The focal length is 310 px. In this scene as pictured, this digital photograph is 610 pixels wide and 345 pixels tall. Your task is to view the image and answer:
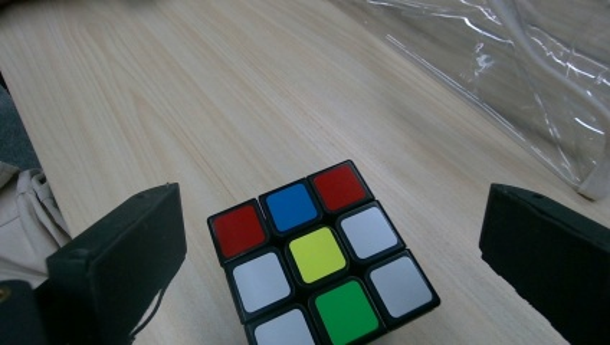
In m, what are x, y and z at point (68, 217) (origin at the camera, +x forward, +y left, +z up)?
(0.169, 0.128, -0.025)

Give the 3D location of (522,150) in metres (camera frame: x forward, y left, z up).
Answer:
(0.185, -0.130, 0.013)

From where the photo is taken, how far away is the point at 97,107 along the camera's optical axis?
0.691ft

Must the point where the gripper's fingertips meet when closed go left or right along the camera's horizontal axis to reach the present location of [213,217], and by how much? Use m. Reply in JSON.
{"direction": "left", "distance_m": 0.040}

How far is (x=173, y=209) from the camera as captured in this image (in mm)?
80

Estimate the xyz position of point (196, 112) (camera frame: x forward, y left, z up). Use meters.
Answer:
(0.206, 0.071, 0.039)

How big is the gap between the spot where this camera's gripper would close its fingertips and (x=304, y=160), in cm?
7.4

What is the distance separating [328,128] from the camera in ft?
0.64

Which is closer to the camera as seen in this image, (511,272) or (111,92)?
(511,272)

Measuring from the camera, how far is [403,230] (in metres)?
0.16

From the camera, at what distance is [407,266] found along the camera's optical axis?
9.5cm

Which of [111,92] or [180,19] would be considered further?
[180,19]

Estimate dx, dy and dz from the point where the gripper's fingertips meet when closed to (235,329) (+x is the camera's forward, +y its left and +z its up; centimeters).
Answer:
(2.6, 4.0, -6.4)

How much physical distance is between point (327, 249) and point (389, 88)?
149 millimetres

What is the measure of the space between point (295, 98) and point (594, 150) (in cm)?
18.2

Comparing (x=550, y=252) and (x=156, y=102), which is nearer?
(x=550, y=252)

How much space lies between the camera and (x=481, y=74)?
21.7cm

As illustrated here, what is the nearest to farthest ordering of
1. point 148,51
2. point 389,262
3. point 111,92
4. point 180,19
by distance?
1. point 389,262
2. point 111,92
3. point 148,51
4. point 180,19

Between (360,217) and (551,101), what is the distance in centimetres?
18.4

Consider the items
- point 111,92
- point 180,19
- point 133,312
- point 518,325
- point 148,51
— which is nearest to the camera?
point 133,312

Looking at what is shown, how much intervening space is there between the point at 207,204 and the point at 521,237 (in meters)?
0.14

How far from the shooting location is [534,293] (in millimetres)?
73

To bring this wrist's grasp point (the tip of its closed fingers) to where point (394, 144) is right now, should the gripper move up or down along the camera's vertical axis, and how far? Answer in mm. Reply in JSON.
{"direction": "up", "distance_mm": 23}

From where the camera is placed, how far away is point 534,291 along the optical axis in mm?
73

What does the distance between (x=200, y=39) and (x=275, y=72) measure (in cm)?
7.2

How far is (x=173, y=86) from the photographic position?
0.718ft

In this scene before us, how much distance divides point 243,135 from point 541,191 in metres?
0.17
